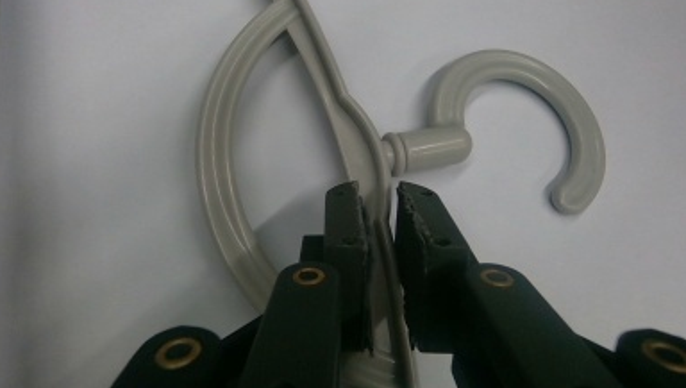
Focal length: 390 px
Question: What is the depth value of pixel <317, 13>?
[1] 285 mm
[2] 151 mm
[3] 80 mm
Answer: 2

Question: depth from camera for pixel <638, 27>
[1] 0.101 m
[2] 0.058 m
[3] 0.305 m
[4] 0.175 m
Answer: 4

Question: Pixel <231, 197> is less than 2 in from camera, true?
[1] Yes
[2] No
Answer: 2

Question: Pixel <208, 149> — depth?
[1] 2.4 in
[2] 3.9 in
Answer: 2

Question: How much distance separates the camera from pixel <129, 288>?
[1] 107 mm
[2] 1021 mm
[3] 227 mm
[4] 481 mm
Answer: 1

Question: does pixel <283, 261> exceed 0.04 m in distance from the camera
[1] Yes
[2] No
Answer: 1

